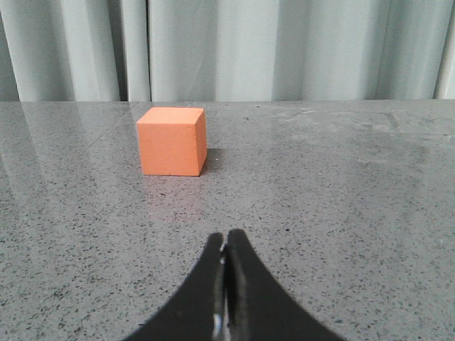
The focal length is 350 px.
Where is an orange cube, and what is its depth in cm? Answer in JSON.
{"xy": [173, 142], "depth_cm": 35.9}
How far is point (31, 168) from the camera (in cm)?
39.8
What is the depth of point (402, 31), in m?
0.619
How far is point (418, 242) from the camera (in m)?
0.265
